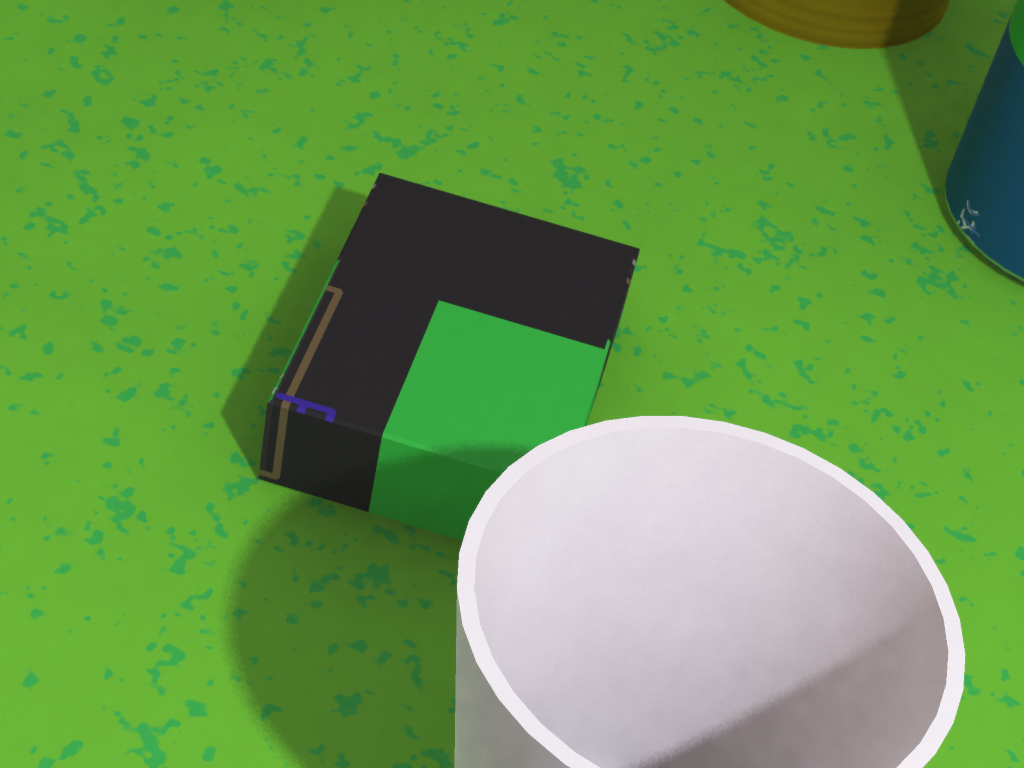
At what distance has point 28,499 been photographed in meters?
0.471

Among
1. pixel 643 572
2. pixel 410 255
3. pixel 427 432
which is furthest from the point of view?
pixel 410 255

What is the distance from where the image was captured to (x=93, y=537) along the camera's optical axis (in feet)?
1.531

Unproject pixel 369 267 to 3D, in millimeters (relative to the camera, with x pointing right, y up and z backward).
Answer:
(-35, 29, -504)

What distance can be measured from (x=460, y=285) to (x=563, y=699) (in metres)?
0.123

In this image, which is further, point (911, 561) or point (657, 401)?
point (657, 401)

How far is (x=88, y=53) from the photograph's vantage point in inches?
23.20

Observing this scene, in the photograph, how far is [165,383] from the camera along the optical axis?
19.83 inches

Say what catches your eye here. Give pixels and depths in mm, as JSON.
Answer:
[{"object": "box", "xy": [442, 355], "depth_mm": 487}]

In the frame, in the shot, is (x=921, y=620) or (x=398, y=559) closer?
(x=921, y=620)

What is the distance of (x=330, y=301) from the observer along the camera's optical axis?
1.619ft

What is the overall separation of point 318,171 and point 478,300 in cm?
9.0

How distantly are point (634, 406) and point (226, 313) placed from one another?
0.350ft

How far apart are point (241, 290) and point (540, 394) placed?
9.4cm

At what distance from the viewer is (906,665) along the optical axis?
1.220ft

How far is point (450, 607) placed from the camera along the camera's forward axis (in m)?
0.470

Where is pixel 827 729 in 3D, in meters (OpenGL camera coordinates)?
(0.061, -0.067, -0.397)

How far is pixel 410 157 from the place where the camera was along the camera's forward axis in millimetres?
580
